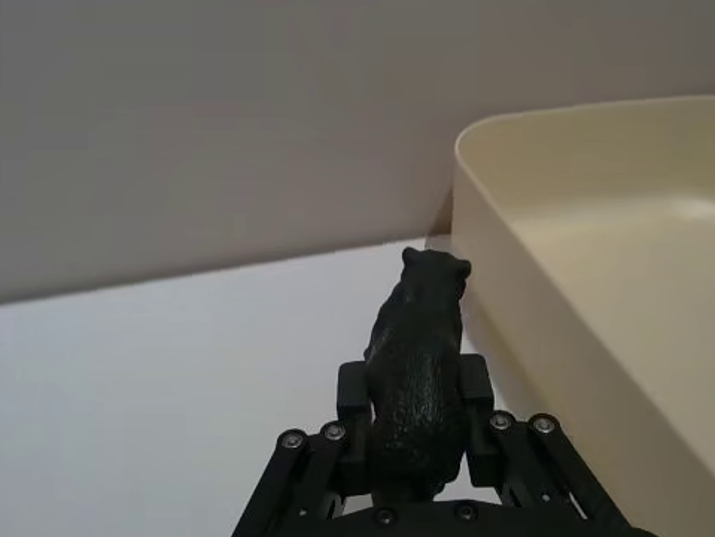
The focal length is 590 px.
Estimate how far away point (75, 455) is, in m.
0.243
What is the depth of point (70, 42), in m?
0.253
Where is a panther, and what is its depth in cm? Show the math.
Pixel: (417, 351)
Opposite edges: (366, 373), (458, 376)
Span in the image = √((458 − 366)² + (376 − 373)²) = 92 px
True span ≈ 2.5 cm
Depth = focal length × true span ÷ span in the image = 590 × 2.5 ÷ 92 = 16.0 cm
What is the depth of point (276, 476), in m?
0.139
